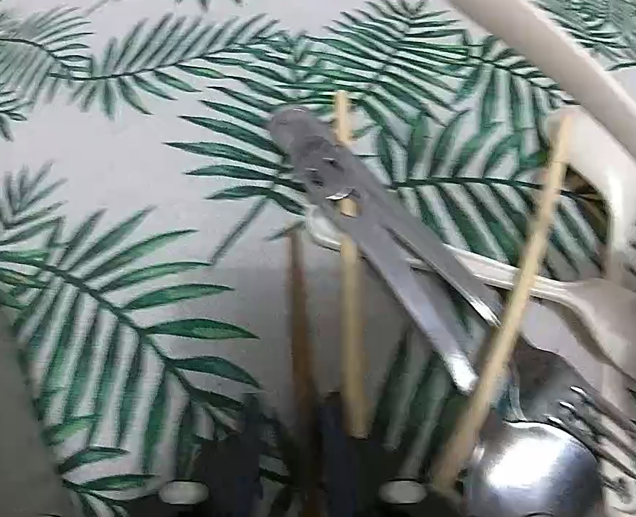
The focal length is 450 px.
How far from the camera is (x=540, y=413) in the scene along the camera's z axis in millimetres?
125

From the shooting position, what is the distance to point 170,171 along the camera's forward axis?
0.164 m

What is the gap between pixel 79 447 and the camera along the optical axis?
12.1 cm

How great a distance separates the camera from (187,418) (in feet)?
0.413

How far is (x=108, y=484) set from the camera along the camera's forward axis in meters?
0.116

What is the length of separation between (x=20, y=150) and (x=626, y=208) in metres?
0.264

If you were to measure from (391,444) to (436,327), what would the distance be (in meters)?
0.039

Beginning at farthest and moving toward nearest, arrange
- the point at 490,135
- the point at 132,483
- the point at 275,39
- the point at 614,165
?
the point at 275,39 > the point at 490,135 > the point at 614,165 > the point at 132,483

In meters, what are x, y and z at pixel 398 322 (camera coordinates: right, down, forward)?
(0.025, 0.020, 0.138)

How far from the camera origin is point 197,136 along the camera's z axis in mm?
172

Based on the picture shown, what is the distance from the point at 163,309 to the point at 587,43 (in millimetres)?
265

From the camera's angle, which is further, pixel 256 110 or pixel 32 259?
pixel 256 110

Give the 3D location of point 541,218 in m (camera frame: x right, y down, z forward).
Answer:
(0.075, -0.015, 0.135)

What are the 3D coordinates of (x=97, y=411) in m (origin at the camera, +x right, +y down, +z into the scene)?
(-0.072, 0.049, 0.126)

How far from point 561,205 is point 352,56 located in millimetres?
113

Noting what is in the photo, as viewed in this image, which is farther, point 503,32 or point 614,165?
point 614,165

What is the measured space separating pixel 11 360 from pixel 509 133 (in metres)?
0.212

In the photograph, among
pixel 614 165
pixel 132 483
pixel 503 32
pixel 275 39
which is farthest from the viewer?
pixel 275 39

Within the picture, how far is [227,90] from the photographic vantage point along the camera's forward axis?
7.16 inches

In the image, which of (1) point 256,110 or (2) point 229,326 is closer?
(2) point 229,326

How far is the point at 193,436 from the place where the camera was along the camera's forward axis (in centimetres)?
12.3

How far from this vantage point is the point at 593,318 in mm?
125

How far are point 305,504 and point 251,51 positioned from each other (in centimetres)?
18.9
